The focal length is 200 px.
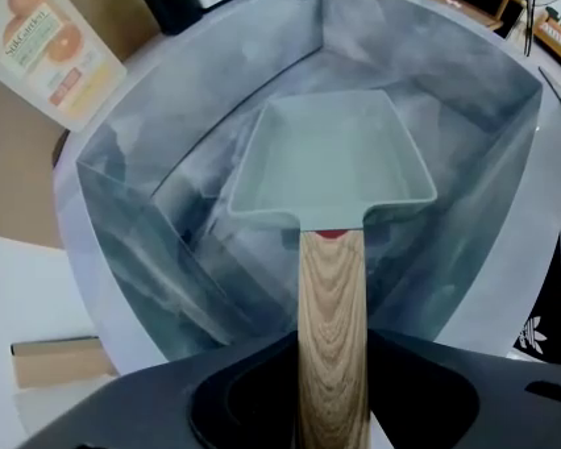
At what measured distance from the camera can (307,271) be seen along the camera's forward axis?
0.105 meters

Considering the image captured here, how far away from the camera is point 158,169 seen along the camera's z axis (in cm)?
27.6

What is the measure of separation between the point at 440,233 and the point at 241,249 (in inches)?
8.86

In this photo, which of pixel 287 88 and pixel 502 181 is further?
pixel 287 88

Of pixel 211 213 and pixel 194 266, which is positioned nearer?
pixel 194 266

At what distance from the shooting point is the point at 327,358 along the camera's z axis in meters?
0.077

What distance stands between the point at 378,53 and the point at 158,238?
1.299ft

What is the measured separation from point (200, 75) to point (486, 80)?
1.170ft

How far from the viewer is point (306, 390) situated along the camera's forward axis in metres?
0.075

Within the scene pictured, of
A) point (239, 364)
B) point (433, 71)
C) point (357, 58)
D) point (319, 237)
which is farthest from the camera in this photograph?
point (357, 58)

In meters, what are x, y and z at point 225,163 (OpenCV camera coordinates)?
(-0.077, -0.083, 0.275)

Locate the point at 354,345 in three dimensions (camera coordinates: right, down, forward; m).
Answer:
(0.032, 0.056, 0.077)

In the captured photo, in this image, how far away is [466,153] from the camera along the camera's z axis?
180 millimetres

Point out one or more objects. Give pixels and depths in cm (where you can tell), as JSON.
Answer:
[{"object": "wooden handle", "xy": [331, 332], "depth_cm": 8.3}, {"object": "orange-printed poster", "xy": [38, 32]}, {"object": "pale green square pan", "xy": [331, 161]}, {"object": "grey sink", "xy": [480, 77], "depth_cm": 13.5}]

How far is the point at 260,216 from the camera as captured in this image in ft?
0.466

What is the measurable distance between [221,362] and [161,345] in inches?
2.99

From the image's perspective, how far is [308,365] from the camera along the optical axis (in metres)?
0.079

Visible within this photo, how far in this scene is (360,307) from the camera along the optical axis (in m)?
0.088
